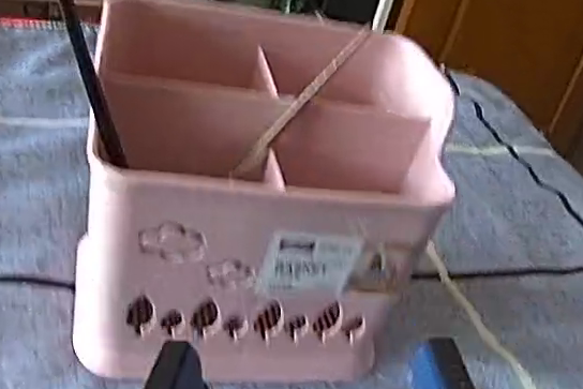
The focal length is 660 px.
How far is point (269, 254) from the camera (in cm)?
25.9
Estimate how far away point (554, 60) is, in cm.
179.7
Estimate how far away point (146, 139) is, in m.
0.261
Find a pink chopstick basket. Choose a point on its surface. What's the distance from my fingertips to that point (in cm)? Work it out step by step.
Where the fingertips would meet: at (302, 360), depth ~ 13.1 cm
Pink chopstick basket: at (280, 271), depth ~ 26.7 cm
Forward = object depth - fingertip depth = 26.7 - 13.1 = 13.6 cm
Right of the fingertips ~ -0.9 cm
Down from the fingertips ~ -0.1 cm
Total distance = sqrt(forward**2 + right**2 + down**2) = sqrt(13.6**2 + (-0.9)**2 + (-0.1)**2) = 13.6 cm
